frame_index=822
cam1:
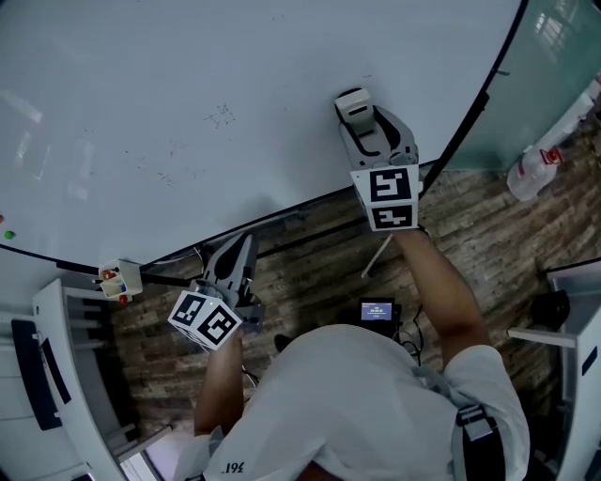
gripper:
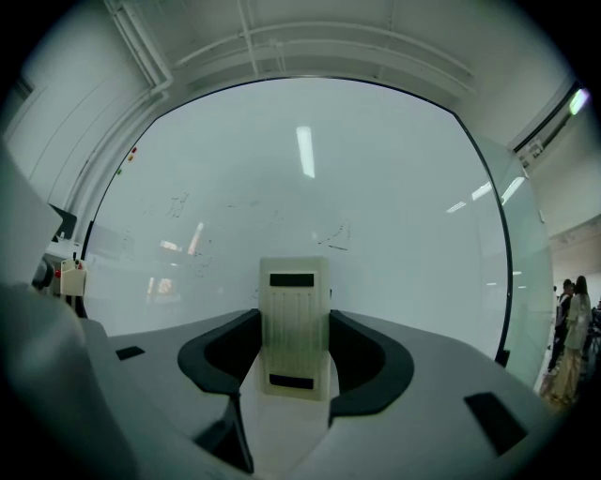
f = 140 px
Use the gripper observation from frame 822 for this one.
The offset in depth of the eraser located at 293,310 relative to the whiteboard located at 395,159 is -0.062 m.
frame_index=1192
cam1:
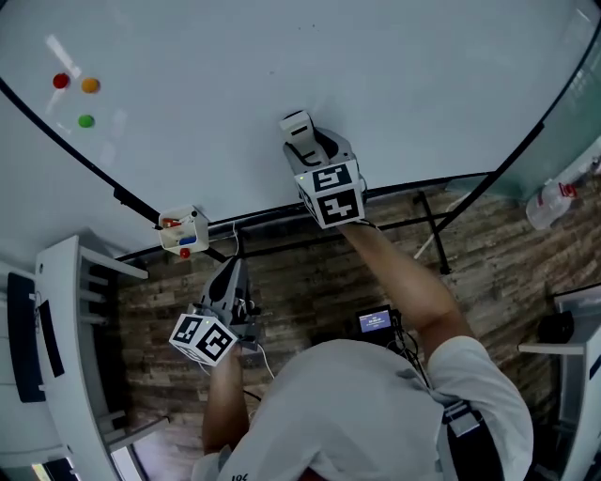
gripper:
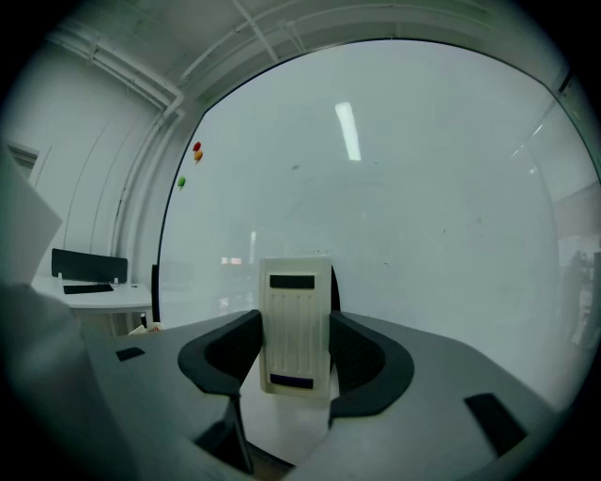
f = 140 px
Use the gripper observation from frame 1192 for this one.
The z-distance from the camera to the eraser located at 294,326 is 0.087 m.
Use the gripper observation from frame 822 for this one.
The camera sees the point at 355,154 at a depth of 0.159 m.
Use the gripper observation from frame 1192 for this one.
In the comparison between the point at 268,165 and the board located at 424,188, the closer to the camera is the board located at 424,188.
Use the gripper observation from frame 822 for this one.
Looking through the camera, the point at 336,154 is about 0.161 m away.
